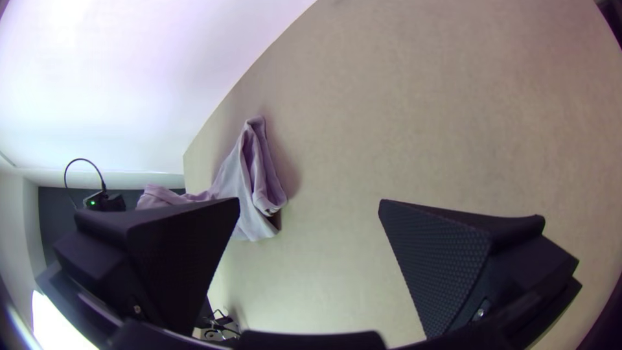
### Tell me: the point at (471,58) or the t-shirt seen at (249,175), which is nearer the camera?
The point at (471,58).

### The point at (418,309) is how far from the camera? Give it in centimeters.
~6.3 cm.

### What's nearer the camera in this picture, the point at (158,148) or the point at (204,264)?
The point at (204,264).

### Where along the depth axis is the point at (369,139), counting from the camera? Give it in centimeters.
~23.6 cm.

